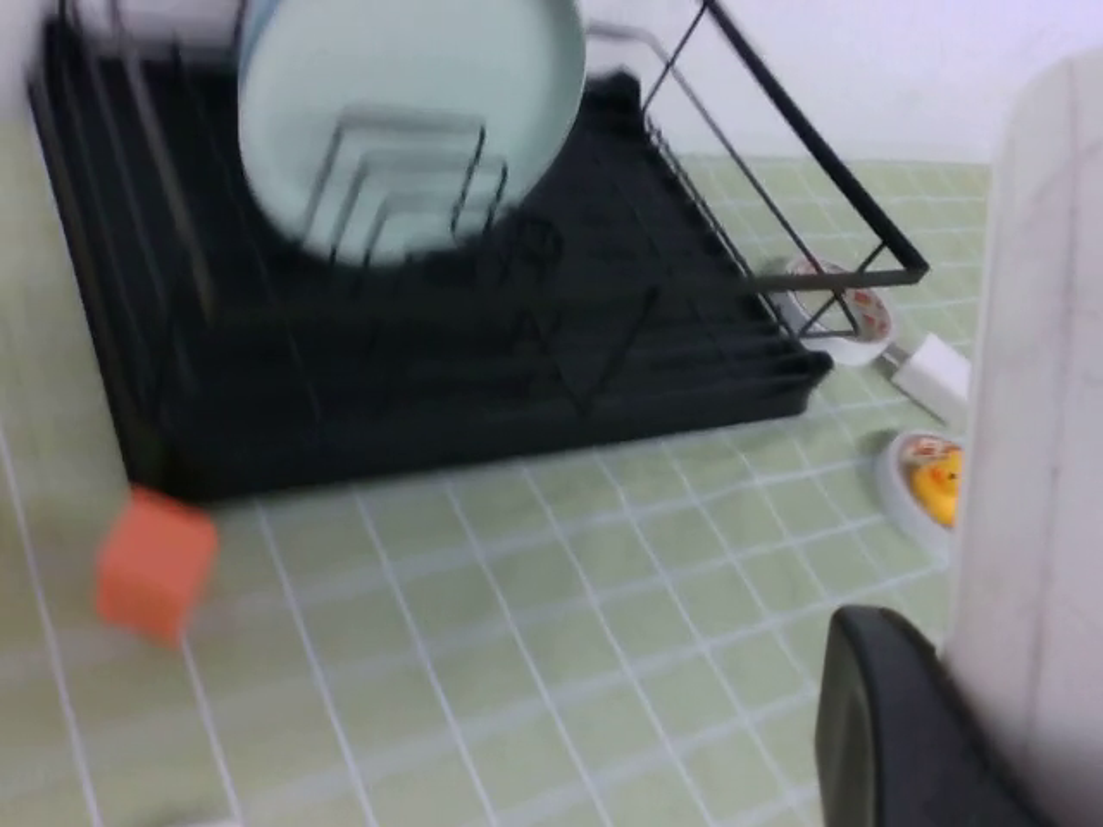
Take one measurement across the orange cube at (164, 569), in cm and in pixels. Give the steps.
True size ~ 4.4 cm
Endpoints: (102, 545), (203, 585)
Apparent size = sqrt((203 - 102)**2 + (585 - 545)**2) = 109 px
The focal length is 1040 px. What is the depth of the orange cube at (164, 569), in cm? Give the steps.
Depth = focal length * true size / apparent size = 1040 * 4.4 / 109 = 42.0 cm
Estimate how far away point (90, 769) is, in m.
0.415
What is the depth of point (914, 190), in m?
1.010
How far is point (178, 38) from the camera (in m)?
0.689
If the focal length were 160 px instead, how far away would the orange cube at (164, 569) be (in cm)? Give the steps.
Depth = focal length * true size / apparent size = 160 * 4.4 / 109 = 6.5 cm
